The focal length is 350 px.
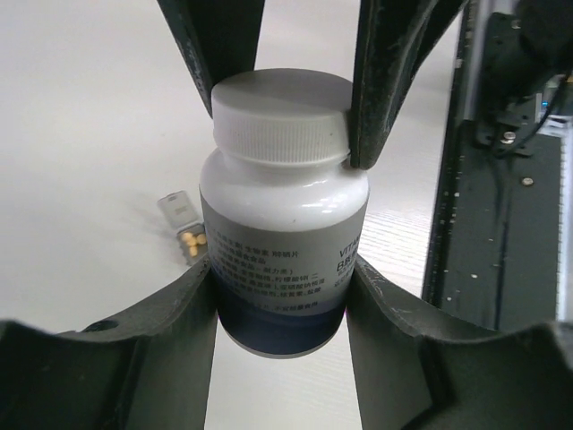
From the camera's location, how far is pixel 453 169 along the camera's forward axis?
15.83 inches

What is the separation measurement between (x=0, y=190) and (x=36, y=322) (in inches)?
5.84

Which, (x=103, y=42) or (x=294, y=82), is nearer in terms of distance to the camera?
(x=294, y=82)

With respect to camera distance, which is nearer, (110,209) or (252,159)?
(252,159)

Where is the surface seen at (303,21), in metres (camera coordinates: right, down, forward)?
(0.017, -0.250, 0.444)

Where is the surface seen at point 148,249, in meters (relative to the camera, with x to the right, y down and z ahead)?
(-0.145, 0.032, 0.358)

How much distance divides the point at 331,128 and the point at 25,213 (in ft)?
1.311

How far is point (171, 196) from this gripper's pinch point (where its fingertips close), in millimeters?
204

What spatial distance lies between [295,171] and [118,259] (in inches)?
12.69

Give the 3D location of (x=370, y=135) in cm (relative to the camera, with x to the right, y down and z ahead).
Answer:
(1.9, -2.0, 8.3)

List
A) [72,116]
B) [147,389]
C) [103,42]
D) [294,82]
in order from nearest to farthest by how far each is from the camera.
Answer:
1. [147,389]
2. [294,82]
3. [72,116]
4. [103,42]

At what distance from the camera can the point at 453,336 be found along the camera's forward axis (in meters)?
0.063

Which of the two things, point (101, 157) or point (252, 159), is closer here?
point (252, 159)

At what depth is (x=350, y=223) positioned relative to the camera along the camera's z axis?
10.0cm

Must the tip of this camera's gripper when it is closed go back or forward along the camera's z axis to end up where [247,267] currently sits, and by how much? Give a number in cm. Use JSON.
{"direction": "back", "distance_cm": 4.7}

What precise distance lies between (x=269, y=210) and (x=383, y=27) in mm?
49

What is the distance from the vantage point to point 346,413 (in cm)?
32.6

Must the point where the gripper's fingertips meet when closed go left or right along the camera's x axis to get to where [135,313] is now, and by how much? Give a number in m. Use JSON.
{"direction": "left", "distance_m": 0.036}

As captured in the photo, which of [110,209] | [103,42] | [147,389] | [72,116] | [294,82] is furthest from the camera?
[103,42]

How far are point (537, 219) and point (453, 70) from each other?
8.15 inches

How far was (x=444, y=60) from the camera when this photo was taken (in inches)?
17.30

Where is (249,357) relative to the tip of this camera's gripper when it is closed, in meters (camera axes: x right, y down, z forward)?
(-0.037, 0.116, 0.185)

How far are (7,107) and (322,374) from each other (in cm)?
45.0

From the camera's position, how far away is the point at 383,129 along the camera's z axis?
83mm

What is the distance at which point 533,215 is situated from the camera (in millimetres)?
383

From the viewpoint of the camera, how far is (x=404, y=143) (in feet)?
1.332

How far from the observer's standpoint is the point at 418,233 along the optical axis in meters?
0.378
